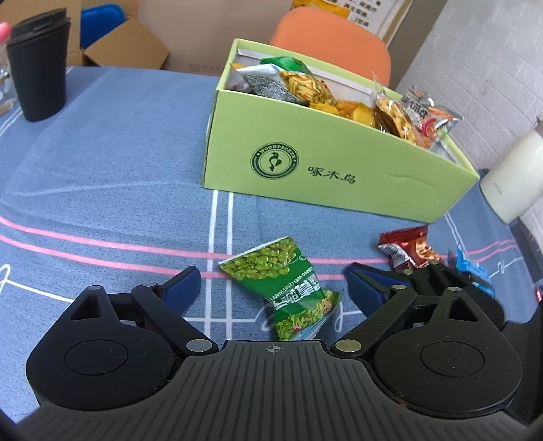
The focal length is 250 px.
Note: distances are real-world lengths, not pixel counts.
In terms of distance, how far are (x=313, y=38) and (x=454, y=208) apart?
1.656ft

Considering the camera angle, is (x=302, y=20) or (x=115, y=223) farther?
(x=302, y=20)

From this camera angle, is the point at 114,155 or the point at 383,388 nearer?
the point at 383,388

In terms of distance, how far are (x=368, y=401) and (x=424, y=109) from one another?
0.324m

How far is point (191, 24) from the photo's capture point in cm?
51.3

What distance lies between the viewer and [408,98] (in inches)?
11.20

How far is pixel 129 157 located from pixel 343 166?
0.188 metres

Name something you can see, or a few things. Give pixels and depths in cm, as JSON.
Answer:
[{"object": "red packet", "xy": [407, 247], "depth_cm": 20.2}, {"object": "blue packet", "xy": [472, 271], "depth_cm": 22.0}, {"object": "green pea packet", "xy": [288, 288], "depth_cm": 14.8}, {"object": "blue worktop", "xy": [102, 163], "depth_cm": 18.4}, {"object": "green box", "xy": [339, 176], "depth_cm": 20.6}]

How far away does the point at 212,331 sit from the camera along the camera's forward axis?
0.139 m

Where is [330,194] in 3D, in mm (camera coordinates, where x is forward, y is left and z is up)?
(223, -49, 17)

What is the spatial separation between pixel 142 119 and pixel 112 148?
5.6cm

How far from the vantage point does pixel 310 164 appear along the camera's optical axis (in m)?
0.193

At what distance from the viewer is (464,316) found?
7.1 centimetres

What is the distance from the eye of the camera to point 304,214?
0.730 feet

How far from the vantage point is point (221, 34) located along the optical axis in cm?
55.7

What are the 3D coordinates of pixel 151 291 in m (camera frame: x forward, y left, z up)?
(0.088, 0.049, -0.031)

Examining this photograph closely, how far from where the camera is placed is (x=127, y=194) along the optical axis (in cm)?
17.6

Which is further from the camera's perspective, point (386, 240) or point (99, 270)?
point (386, 240)
